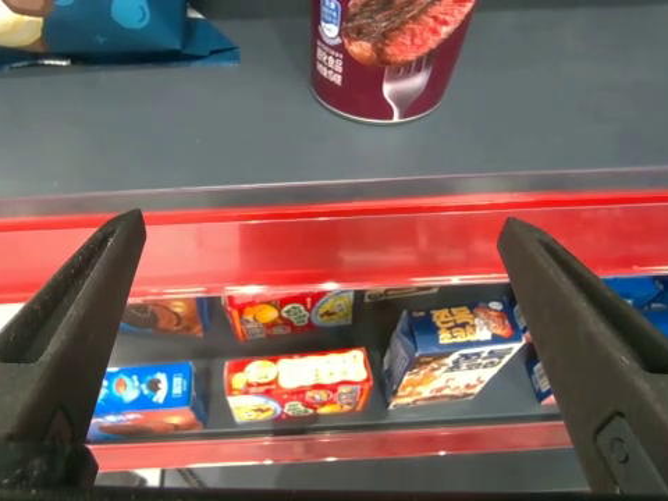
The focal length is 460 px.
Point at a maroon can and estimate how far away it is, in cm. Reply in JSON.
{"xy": [388, 41], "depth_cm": 18.0}
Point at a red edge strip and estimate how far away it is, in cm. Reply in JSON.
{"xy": [444, 440], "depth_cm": 50.2}
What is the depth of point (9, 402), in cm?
6.9
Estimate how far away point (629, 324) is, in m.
0.084
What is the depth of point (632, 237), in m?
0.200
